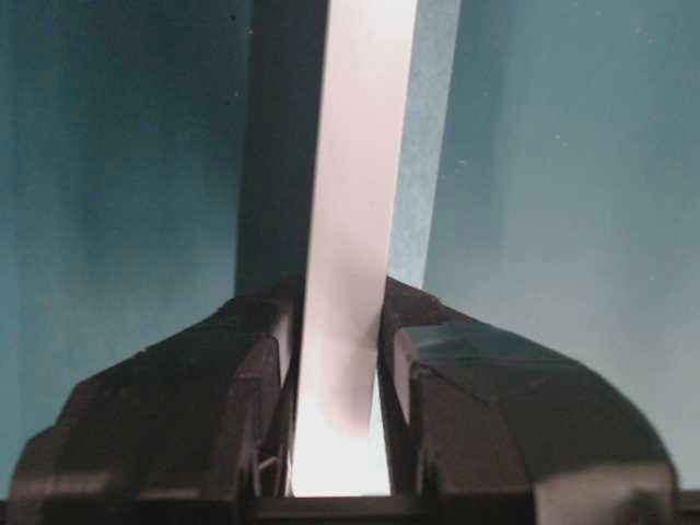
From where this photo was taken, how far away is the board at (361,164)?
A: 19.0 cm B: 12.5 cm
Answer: B
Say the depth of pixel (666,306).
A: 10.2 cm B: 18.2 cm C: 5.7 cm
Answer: B
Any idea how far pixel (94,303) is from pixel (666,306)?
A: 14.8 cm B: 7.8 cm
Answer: A
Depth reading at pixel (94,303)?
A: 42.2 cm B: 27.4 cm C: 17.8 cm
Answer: C
